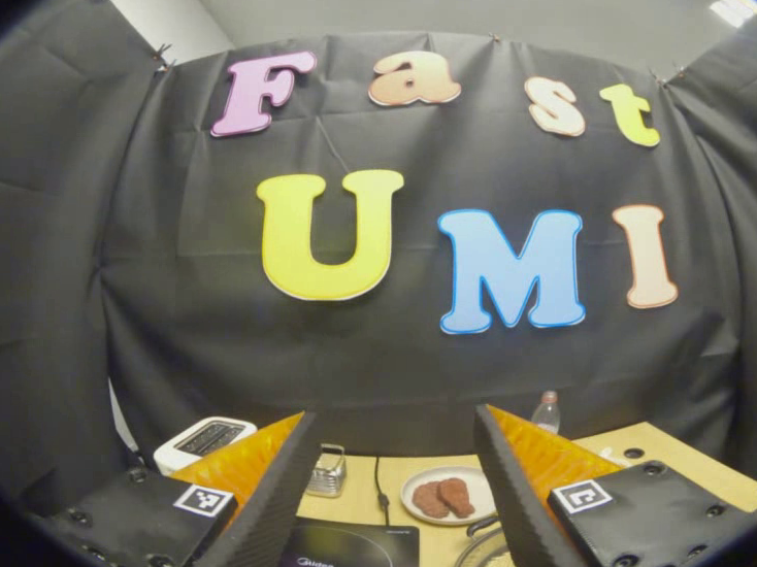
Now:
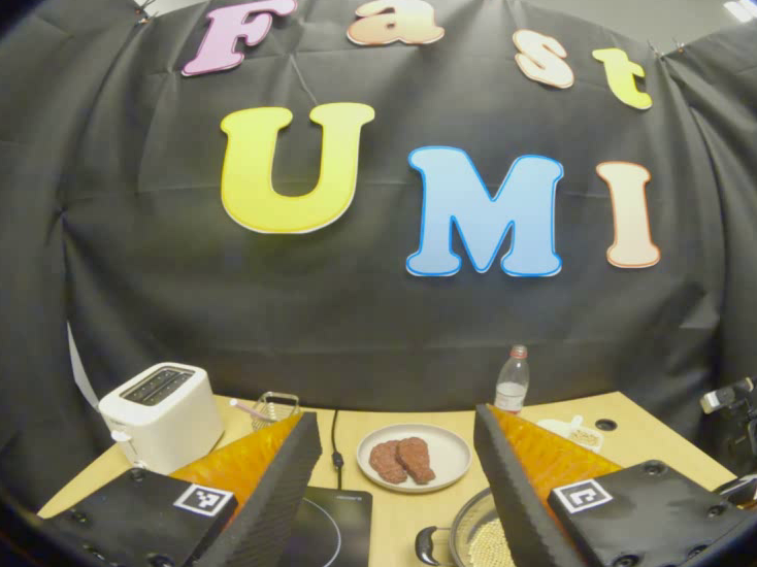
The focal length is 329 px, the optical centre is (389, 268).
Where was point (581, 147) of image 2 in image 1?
[596, 195]
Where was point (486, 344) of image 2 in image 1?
[518, 391]
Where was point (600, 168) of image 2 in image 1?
[616, 214]
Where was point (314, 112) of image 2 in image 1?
[346, 180]
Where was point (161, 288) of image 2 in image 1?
[205, 346]
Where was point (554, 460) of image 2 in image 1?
on the gripper
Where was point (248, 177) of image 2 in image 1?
[287, 246]
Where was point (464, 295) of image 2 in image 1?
[495, 348]
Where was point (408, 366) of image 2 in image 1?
[447, 415]
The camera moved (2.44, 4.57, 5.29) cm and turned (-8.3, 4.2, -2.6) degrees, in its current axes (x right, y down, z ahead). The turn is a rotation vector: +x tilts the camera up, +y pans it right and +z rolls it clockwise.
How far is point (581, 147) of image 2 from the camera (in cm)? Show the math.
Same point in image 1: (596, 195)
Lens distortion: too large to triangulate
Depth by eye ≈ 67.8 cm
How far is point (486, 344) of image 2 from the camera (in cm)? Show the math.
Same point in image 1: (518, 391)
Lens distortion: too large to triangulate
Depth by eye ≈ 70.2 cm
